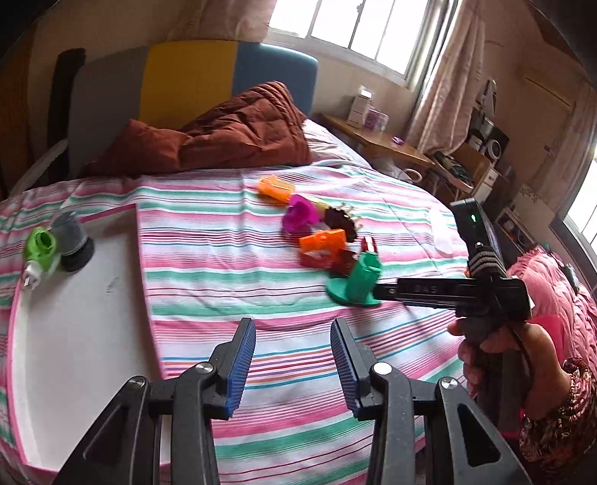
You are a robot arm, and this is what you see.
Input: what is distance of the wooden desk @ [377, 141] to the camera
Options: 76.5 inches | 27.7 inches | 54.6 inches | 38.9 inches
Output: 38.9 inches
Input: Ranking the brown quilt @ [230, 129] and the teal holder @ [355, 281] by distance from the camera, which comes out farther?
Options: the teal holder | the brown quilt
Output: the brown quilt
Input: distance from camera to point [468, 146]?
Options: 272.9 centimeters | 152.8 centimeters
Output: 152.8 centimeters
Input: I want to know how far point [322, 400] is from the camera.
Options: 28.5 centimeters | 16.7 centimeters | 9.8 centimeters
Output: 16.7 centimeters
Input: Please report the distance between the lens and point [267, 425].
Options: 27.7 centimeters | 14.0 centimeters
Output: 14.0 centimeters
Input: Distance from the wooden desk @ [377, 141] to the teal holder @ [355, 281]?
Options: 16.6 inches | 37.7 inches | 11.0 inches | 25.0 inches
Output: 37.7 inches
